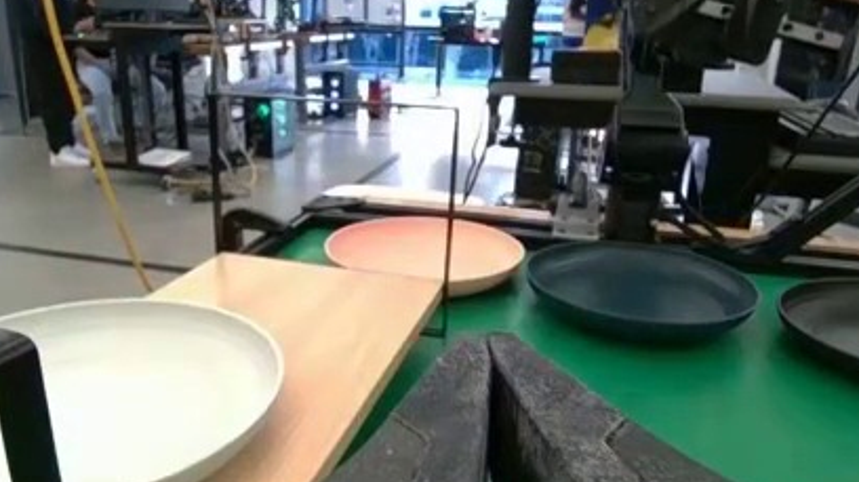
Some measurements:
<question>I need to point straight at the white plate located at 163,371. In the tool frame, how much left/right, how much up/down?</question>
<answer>The gripper should go 16.3 cm left and 14.3 cm down.</answer>
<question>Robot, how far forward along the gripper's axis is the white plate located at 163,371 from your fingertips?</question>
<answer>Still 25.1 cm.</answer>
